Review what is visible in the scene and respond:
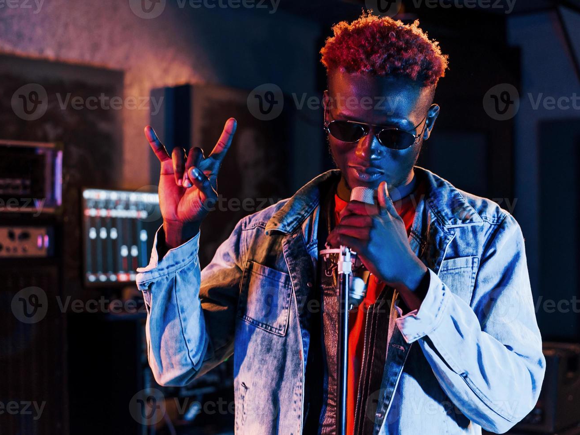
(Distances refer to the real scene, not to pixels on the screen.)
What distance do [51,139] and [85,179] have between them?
322 mm

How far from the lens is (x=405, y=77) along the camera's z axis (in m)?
1.52

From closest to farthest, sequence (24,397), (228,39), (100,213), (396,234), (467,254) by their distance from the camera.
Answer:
(396,234)
(467,254)
(24,397)
(100,213)
(228,39)

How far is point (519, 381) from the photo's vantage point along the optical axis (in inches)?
54.8

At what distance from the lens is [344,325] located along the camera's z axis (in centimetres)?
120

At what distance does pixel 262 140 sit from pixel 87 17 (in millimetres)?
1521

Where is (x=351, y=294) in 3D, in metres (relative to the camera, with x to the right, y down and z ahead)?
(0.11, 0.14, 1.24)

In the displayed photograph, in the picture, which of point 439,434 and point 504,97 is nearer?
point 439,434

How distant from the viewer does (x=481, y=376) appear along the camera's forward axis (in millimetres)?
1346

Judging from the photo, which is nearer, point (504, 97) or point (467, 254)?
point (467, 254)

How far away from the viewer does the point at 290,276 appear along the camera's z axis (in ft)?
5.32

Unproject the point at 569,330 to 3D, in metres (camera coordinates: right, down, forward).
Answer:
(2.12, 0.85, 5.20)

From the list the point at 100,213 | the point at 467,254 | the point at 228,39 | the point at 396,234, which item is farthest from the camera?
the point at 228,39

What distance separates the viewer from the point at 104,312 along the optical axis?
156 inches

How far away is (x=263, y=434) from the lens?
5.14 feet

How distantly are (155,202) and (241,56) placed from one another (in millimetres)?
1418

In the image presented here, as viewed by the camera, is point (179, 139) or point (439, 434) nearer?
point (439, 434)

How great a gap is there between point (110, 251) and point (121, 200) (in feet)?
1.05

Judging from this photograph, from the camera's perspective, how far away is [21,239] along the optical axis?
10.7 feet

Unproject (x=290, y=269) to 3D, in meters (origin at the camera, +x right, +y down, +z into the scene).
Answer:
(0.00, 0.12, 1.63)

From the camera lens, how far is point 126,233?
4.29 metres

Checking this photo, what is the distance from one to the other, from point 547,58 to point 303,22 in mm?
1936

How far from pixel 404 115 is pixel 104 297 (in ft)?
10.5
